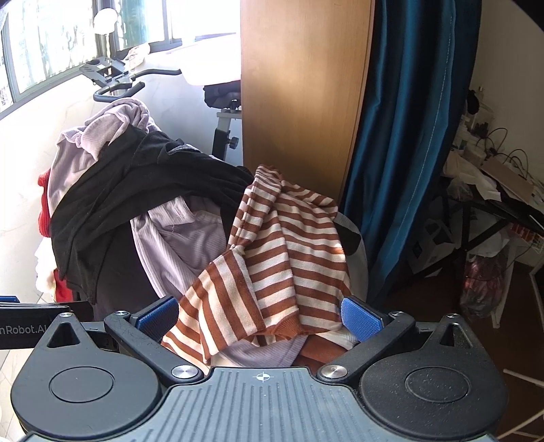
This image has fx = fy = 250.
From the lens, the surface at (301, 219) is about 521 mm away.
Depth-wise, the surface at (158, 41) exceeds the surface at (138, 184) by 743 mm.
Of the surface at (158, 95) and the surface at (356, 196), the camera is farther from the surface at (158, 95).
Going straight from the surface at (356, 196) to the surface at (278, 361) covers 539 mm.
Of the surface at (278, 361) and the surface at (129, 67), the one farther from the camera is the surface at (129, 67).
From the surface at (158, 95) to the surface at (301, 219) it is 1365 mm.
